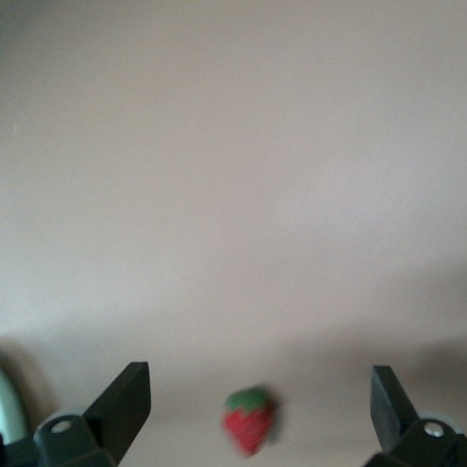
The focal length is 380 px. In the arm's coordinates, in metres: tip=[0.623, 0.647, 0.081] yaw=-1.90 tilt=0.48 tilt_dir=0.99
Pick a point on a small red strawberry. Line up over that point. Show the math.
Small red strawberry: pixel (250, 408)
Spot straight below the gripper: (324, 332)
Error right in the image ≈ -0.044 m
Error up in the image ≈ -0.050 m
Image right, in the arm's axes = (cos(yaw), sin(yaw)) = (cos(-1.90), sin(-1.90)) = (-0.323, -0.946)
Image up, in the arm's axes = (-sin(yaw), cos(yaw)) = (0.946, -0.323)
Move = error right × image right + error up × image up = -0.044 × (-0.323, -0.946) + (-0.050) × (0.946, -0.323) = (-0.033, 0.058) m
New position = tip + move = (0.623, 0.647) + (-0.033, 0.058) = (0.590, 0.705) m
Distance to move = √((-0.033)² + 0.058²) = 0.067 m
Already lined up (within 0.02 m)? 0.067 ≥ 0.02, so no
